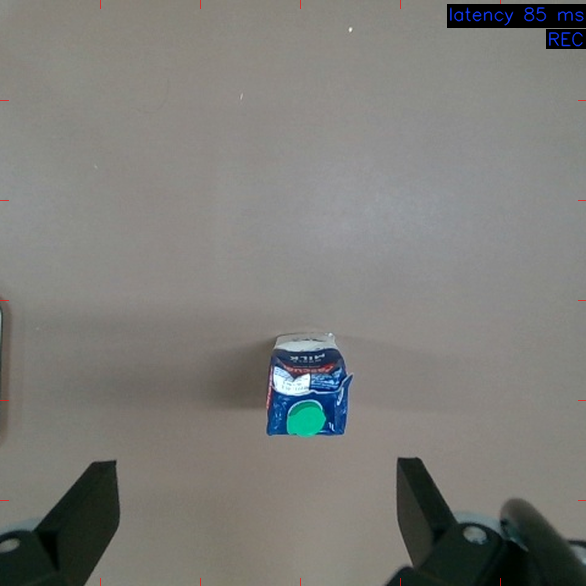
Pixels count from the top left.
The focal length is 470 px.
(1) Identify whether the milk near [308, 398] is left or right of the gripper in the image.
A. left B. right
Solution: B
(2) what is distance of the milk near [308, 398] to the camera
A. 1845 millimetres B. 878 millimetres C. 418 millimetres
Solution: C
